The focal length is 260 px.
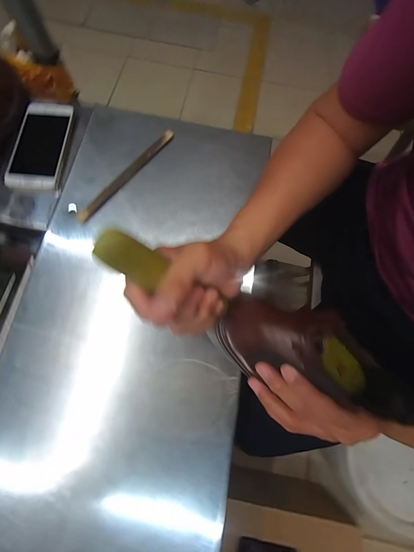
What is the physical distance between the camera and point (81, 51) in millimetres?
1379

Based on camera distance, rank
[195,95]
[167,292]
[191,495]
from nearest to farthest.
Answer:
[167,292], [191,495], [195,95]

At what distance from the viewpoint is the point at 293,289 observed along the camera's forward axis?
3.747 feet

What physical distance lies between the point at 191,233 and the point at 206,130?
0.17 metres

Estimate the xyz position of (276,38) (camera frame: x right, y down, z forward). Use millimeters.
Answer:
(436, -1514, 1515)

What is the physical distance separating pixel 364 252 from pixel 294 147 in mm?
250

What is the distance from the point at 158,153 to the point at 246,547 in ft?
3.37

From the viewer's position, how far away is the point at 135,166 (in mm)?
372

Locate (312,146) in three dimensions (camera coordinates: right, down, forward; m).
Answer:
(0.122, -0.153, 0.292)

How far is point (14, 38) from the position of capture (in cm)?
37.4

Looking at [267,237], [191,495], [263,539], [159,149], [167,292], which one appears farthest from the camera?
[191,495]

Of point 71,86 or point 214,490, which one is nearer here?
point 71,86

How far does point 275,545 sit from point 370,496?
11.50 inches

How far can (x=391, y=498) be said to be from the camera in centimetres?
73.1

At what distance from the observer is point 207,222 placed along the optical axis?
15.14 inches

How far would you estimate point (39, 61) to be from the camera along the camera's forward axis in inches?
14.77

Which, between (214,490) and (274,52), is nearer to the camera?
(214,490)

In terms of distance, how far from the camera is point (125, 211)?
14.42 inches

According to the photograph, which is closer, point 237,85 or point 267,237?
point 267,237

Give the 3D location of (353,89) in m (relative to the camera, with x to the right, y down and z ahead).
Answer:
(0.148, -0.191, 0.250)

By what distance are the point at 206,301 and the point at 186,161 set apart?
253mm

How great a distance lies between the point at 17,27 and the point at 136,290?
1.621 feet

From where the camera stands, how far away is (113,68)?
149.9cm
